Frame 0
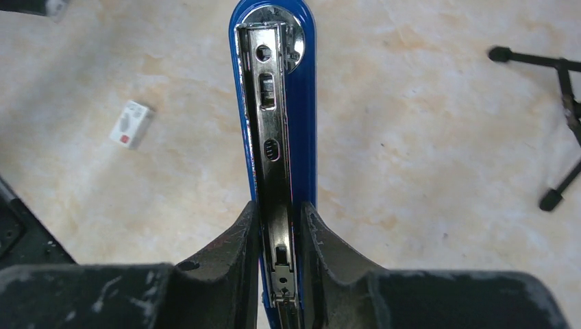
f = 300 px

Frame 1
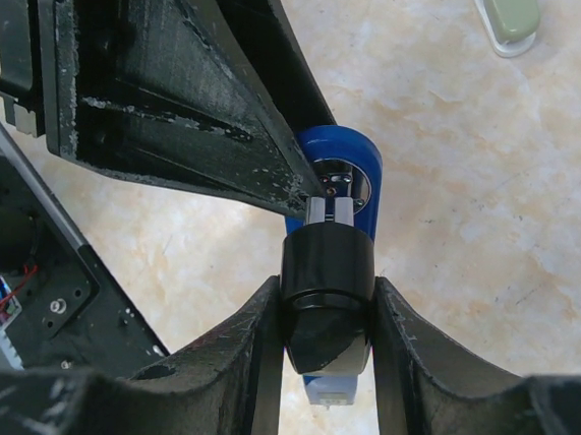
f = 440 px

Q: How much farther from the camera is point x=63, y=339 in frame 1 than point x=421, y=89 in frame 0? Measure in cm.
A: 9.5cm
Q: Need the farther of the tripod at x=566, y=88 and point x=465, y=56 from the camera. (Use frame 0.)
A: point x=465, y=56
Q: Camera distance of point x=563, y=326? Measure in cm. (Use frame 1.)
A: 27.6cm
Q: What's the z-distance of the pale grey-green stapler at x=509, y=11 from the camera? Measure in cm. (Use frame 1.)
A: 28.4cm
